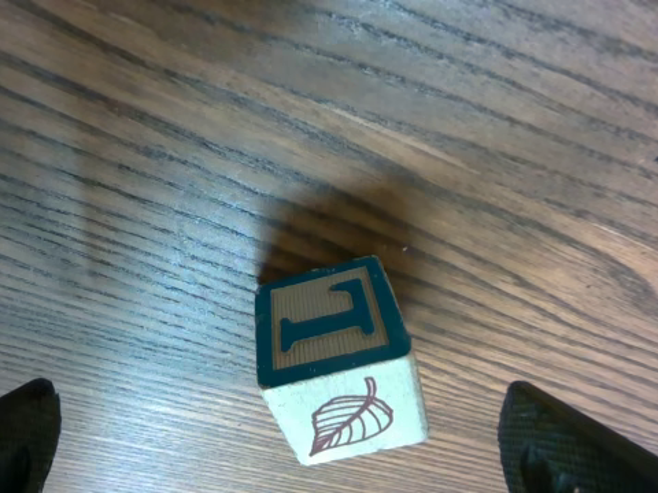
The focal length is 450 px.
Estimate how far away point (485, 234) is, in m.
0.103
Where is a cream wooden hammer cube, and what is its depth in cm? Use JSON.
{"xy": [336, 364], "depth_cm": 8.3}
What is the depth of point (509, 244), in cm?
10.4
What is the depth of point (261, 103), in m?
0.083
